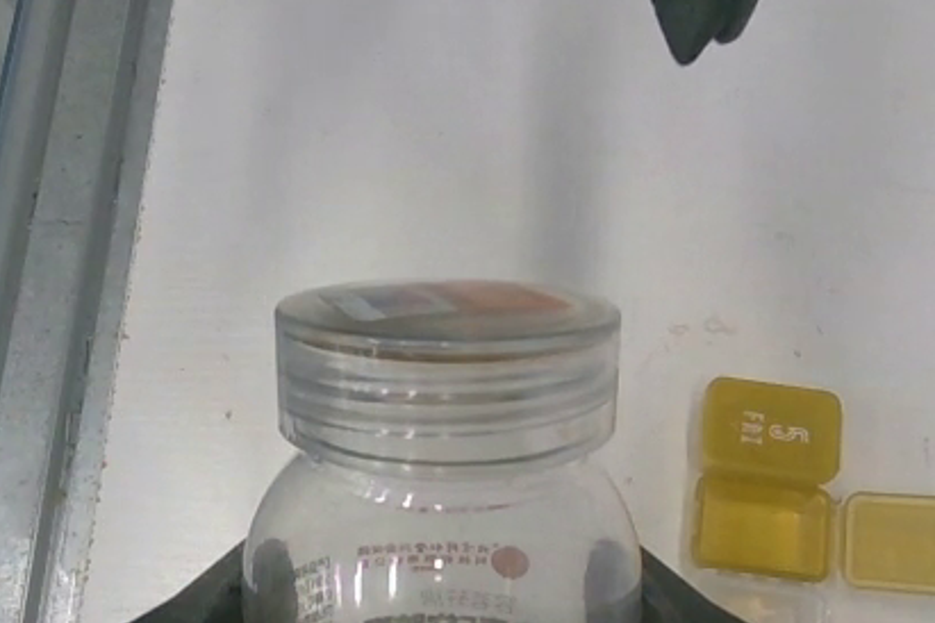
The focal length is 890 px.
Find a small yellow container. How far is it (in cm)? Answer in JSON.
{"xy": [906, 542], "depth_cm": 25.0}
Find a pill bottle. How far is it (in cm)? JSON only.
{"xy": [444, 555], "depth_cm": 9.3}
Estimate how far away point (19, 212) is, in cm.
32.1
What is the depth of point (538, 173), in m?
0.313
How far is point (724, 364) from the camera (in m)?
0.292
